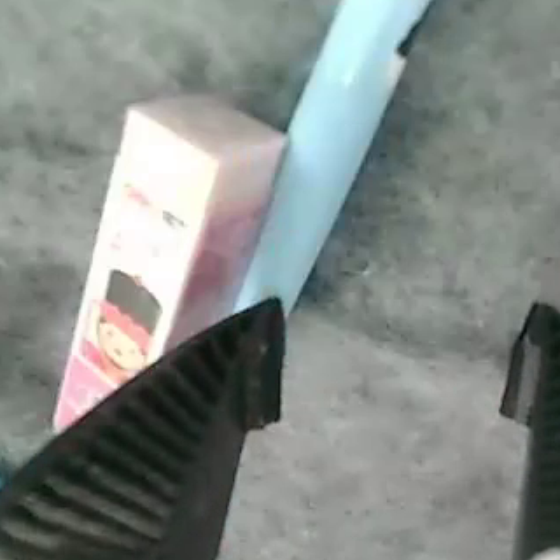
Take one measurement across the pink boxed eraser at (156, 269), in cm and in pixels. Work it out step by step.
Real size ≈ 2.1 cm
Endpoints: (93, 254), (233, 288)
Size in the image = √((233 - 93)² + (288 - 254)²) = 144 px
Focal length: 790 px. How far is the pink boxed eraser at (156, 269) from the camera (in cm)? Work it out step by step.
Distance from the camera = focal length · real size / size in the image = 790 · 2.1 / 144 = 11.5 cm
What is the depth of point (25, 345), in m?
0.133
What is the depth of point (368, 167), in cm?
11.4
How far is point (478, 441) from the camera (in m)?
0.140
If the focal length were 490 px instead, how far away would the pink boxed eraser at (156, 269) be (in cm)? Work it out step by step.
Distance from the camera = focal length · real size / size in the image = 490 · 2.1 / 144 = 7.1 cm
